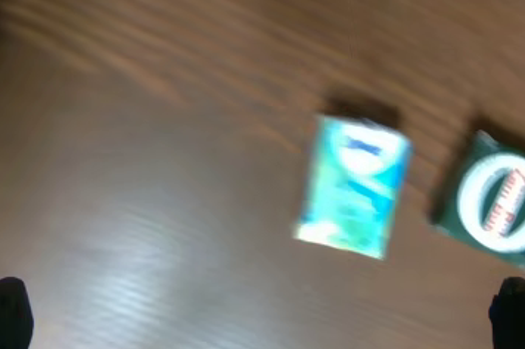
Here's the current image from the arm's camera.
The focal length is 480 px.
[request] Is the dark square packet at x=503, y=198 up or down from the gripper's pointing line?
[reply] Down.
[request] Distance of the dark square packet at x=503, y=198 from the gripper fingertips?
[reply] 9.4 in.
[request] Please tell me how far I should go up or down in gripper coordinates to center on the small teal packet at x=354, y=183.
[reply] Down by 2.9 in.
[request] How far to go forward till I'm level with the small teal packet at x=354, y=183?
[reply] 6.6 in.
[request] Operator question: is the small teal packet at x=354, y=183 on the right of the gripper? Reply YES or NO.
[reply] YES.
